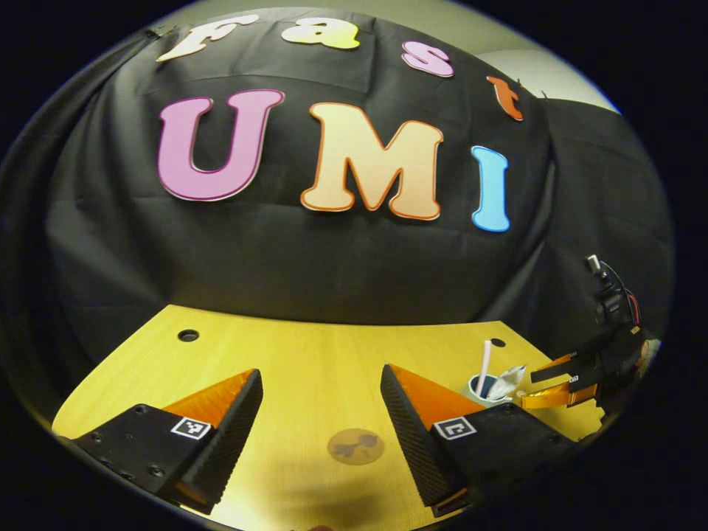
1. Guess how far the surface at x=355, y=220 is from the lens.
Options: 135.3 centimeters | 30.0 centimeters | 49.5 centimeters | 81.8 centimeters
49.5 centimeters
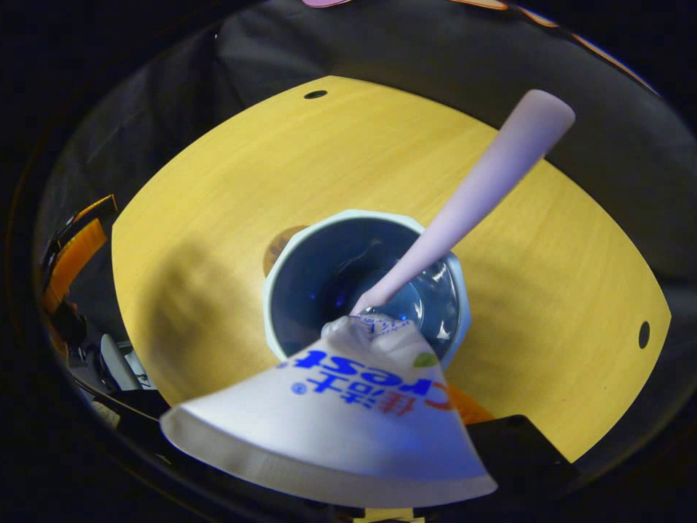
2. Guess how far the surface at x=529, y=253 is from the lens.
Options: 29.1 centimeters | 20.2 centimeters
20.2 centimeters
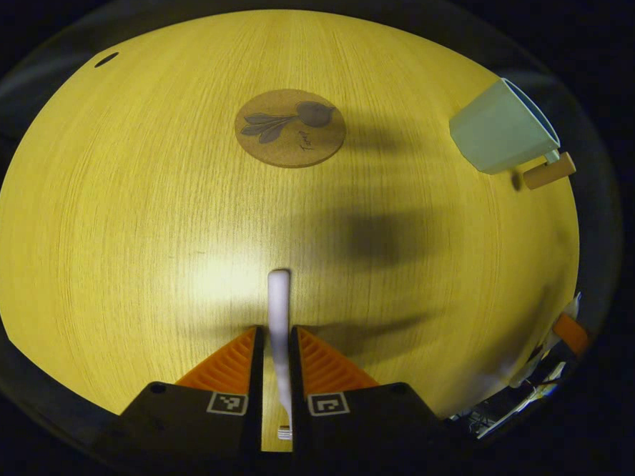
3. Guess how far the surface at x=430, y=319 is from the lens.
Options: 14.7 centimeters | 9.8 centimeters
14.7 centimeters
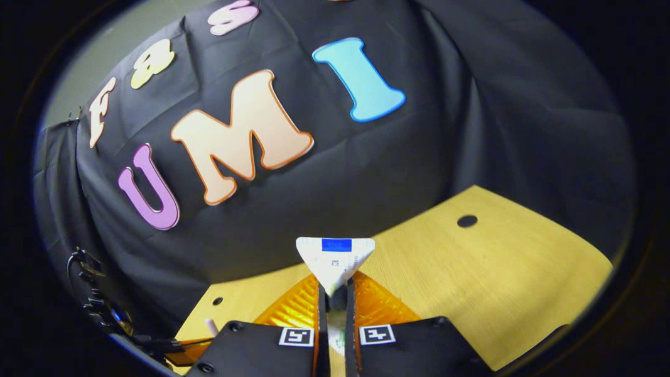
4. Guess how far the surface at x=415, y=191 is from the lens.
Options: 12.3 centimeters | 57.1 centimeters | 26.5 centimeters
57.1 centimeters
